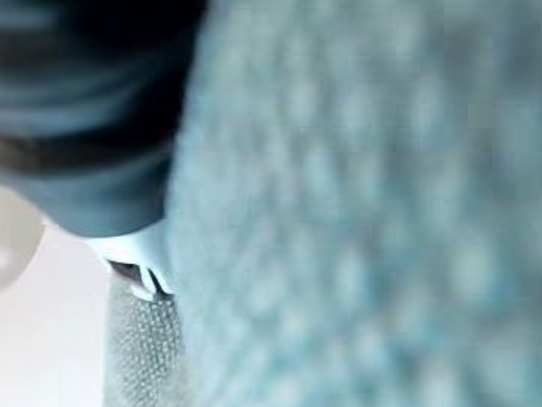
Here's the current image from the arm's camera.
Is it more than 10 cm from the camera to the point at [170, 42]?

No.

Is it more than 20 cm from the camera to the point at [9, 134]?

No.

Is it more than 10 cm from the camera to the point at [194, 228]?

No.

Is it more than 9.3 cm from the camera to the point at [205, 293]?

No.

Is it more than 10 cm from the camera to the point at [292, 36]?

No.

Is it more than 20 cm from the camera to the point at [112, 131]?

No.

